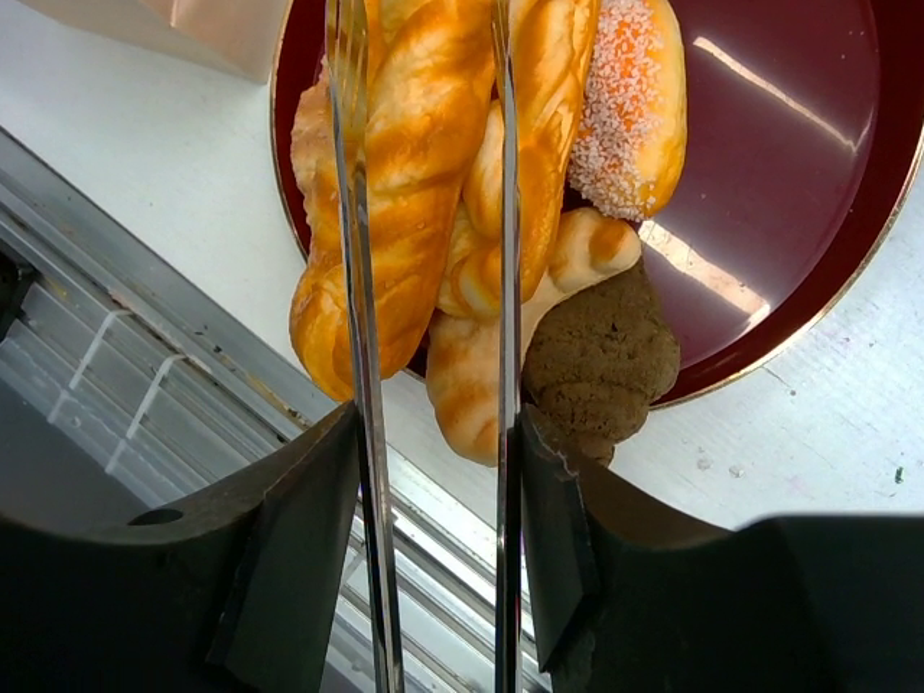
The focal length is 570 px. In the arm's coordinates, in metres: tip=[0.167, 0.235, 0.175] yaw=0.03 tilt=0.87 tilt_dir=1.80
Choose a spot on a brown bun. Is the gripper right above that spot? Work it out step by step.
Brown bun: pixel (599, 354)
Spot straight below the gripper: (492, 388)
Offset right in the picture ≈ 0.042 m
Offset up in the picture ≈ 0.014 m
Picture right, in the arm's axes = (cos(yaw), sin(yaw)) = (cos(0.03), sin(0.03)) = (1.000, 0.030)
Picture up, in the arm's axes = (-sin(yaw), cos(yaw)) = (-0.030, 1.000)
Move = offset right * picture right + offset up * picture up = 0.042 * (1.000, 0.030) + 0.014 * (-0.030, 1.000) = (0.042, 0.015) m
Target = tip + move = (0.167, 0.235) + (0.042, 0.015) = (0.209, 0.250) m
Length of the move = sqrt(0.042^2 + 0.015^2) = 0.045 m
Lined up (within 0.02 m)? 0.045 >= 0.02, so no
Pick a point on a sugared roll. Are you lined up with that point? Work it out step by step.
Sugared roll: pixel (635, 100)
Spot straight below the gripper: (492, 388)
Offset right in the picture ≈ 0.053 m
Offset up in the picture ≈ 0.102 m
Picture right, in the arm's axes = (cos(yaw), sin(yaw)) = (cos(0.03), sin(0.03)) = (1.000, 0.030)
Picture up, in the arm's axes = (-sin(yaw), cos(yaw)) = (-0.030, 1.000)
Move = offset right * picture right + offset up * picture up = 0.053 * (1.000, 0.030) + 0.102 * (-0.030, 1.000) = (0.050, 0.104) m
Target = tip + move = (0.167, 0.235) + (0.050, 0.104) = (0.217, 0.339) m
Length of the move = sqrt(0.050^2 + 0.104^2) = 0.115 m
Lined up (within 0.02 m)? 0.115 >= 0.02, so no
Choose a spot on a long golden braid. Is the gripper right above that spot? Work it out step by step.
Long golden braid: pixel (419, 130)
Spot straight below the gripper: (492, 388)
Offset right in the picture ≈ -0.016 m
Offset up in the picture ≈ 0.089 m
Picture right, in the arm's axes = (cos(yaw), sin(yaw)) = (cos(0.03), sin(0.03)) = (1.000, 0.030)
Picture up, in the arm's axes = (-sin(yaw), cos(yaw)) = (-0.030, 1.000)
Move = offset right * picture right + offset up * picture up = -0.016 * (1.000, 0.030) + 0.089 * (-0.030, 1.000) = (-0.019, 0.089) m
Target = tip + move = (0.167, 0.235) + (-0.019, 0.089) = (0.148, 0.324) m
Length of the move = sqrt((-0.019)^2 + 0.089^2) = 0.091 m
Lined up (within 0.02 m)? 0.091 >= 0.02, so no
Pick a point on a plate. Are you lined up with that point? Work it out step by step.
Plate: pixel (809, 217)
Spot straight below the gripper: (492, 388)
Offset right in the picture ≈ 0.138 m
Offset up in the picture ≈ 0.078 m
Picture right, in the arm's axes = (cos(yaw), sin(yaw)) = (cos(0.03), sin(0.03)) = (1.000, 0.030)
Picture up, in the arm's axes = (-sin(yaw), cos(yaw)) = (-0.030, 1.000)
Move = offset right * picture right + offset up * picture up = 0.138 * (1.000, 0.030) + 0.078 * (-0.030, 1.000) = (0.136, 0.082) m
Target = tip + move = (0.167, 0.235) + (0.136, 0.082) = (0.303, 0.317) m
Length of the move = sqrt(0.136^2 + 0.082^2) = 0.159 m
Lined up (within 0.02 m)? 0.159 >= 0.02, so no
